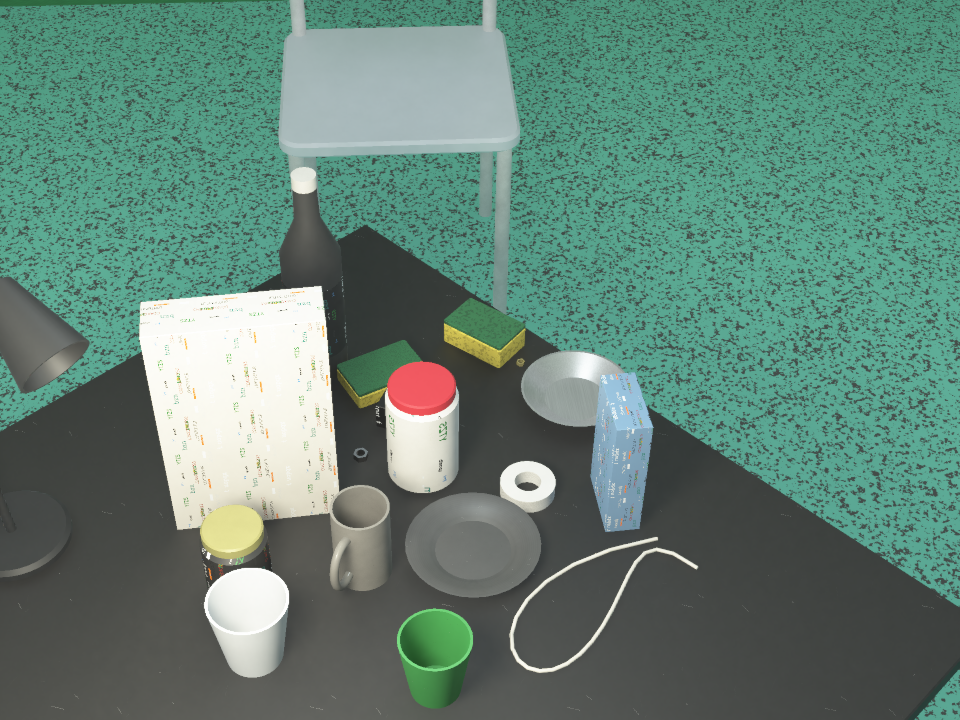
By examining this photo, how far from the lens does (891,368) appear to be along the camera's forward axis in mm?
2784

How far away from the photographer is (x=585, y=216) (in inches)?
123.64

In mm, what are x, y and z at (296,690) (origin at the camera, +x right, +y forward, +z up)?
(-193, 1482, -348)

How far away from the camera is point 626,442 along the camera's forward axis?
5.083ft

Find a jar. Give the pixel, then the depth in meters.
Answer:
[422,427], 1.608 meters

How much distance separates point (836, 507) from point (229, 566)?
135.5 centimetres

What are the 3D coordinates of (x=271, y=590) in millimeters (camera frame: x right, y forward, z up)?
(-221, 1492, -244)

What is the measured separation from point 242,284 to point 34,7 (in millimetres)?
1362

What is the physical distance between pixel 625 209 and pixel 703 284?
30.0 cm

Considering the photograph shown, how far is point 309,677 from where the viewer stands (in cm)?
149.4

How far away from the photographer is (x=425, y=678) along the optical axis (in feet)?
4.653

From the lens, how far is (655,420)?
5.865 ft

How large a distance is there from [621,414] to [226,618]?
0.480m

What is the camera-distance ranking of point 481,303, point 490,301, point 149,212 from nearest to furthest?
point 481,303 < point 490,301 < point 149,212

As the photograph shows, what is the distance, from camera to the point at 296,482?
162.0 cm

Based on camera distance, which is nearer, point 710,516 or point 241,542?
point 241,542

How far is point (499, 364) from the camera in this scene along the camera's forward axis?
184.9cm

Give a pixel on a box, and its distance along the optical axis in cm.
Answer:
(621, 451), 155.8 cm

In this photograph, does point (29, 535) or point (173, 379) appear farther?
point (29, 535)
